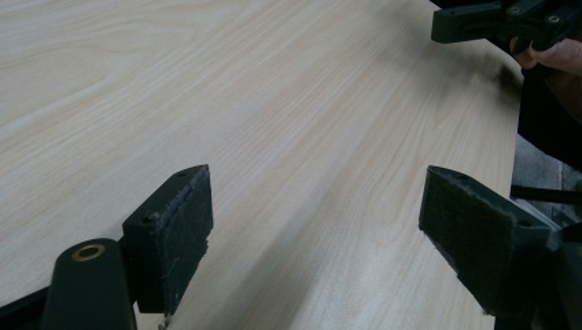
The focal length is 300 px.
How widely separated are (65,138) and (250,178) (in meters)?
0.082

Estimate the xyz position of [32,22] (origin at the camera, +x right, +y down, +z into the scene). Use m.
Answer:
(-0.133, -0.073, 0.153)

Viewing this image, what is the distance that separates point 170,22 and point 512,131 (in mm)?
278

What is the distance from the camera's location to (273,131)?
168 mm

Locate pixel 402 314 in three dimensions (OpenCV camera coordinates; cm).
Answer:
(5.1, 6.8, 13.6)

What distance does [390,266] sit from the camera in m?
0.147

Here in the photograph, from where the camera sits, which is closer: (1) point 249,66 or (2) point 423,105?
(1) point 249,66

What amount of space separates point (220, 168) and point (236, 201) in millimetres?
19

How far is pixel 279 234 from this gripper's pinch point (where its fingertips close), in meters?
0.037

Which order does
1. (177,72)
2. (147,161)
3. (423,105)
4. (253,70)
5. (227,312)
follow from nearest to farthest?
(227,312) → (147,161) → (177,72) → (253,70) → (423,105)

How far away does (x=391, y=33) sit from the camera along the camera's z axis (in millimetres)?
272

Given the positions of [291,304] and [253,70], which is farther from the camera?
[253,70]

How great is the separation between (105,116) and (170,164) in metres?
0.039

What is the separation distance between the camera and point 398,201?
0.170 meters

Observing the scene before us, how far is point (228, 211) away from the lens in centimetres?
13.5

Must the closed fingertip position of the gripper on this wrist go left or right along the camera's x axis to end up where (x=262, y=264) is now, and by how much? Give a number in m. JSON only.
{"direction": "left", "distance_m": 0.022}

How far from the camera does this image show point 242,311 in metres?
0.116

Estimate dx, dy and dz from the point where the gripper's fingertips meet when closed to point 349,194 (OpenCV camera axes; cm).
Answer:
(2.2, 0.8, 4.8)

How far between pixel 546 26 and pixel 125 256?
253mm

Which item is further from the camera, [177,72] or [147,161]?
[177,72]

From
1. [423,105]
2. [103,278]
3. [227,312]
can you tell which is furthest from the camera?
[423,105]

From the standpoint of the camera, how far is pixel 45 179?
11.7 cm

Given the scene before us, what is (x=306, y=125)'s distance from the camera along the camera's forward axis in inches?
6.99

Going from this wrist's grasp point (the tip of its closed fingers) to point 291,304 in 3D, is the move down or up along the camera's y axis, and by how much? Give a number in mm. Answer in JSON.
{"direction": "down", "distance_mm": 50}

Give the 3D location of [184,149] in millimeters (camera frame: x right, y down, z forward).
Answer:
(-51, -8, 144)

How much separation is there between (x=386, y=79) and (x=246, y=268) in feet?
0.587

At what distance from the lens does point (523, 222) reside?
0.208 ft
